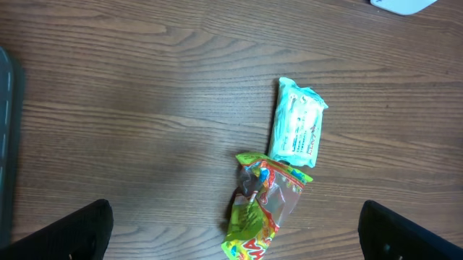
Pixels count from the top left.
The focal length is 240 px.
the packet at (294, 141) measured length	11.3 centimetres
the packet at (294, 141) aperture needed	6.9 centimetres
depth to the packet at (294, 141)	33.9 centimetres
